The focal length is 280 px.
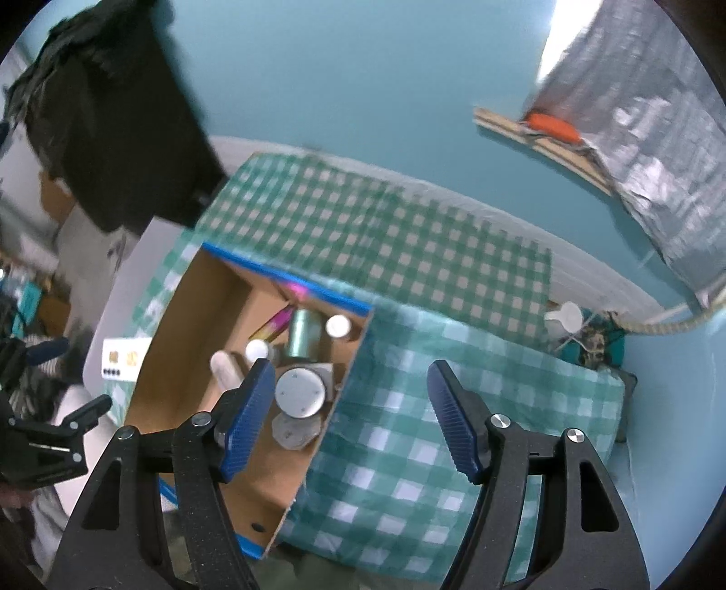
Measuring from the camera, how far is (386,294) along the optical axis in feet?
2.43

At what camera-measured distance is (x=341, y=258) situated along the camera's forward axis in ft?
2.55

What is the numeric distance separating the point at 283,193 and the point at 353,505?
2.930 ft

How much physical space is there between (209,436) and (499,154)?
2.526ft

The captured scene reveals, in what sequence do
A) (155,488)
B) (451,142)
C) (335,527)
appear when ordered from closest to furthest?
1. (155,488)
2. (335,527)
3. (451,142)

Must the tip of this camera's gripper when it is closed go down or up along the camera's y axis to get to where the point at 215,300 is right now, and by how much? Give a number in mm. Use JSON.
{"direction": "up", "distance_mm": 27}

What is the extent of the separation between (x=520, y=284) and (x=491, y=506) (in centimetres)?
83.5

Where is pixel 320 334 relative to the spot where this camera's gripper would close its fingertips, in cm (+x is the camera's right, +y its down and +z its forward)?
(-4.0, 1.4, 21.5)

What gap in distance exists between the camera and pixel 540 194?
609 mm

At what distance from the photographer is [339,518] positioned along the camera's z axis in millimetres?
285

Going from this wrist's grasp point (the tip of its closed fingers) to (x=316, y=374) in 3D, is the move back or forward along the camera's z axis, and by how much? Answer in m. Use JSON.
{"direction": "forward", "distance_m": 0.172}

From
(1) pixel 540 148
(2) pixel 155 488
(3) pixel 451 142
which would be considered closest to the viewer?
(2) pixel 155 488

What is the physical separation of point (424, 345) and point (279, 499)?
0.968ft

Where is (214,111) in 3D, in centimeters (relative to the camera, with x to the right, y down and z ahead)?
(-51.9, -69.0, 80.1)

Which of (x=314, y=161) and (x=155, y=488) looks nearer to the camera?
(x=155, y=488)

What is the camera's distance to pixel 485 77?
408mm

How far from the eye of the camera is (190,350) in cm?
34.4

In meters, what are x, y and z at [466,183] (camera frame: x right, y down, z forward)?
(0.336, -0.323, 0.725)

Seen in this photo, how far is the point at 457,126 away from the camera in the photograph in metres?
0.56

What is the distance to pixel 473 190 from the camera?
0.74 m

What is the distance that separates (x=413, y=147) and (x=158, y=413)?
82.7 cm

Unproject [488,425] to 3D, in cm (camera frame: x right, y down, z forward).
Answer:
(4.3, 4.1, 7.3)

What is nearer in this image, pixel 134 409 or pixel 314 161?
pixel 134 409

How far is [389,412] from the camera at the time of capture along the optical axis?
33.6cm

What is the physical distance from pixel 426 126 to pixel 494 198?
0.969 feet

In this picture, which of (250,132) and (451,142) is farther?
(250,132)

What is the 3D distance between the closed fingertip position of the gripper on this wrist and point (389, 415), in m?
0.24
